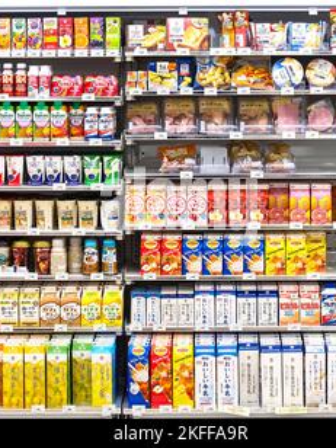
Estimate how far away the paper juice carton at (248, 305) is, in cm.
464.5
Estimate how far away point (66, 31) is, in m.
4.543
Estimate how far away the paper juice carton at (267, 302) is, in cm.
465.6
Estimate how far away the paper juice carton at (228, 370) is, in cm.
448.4
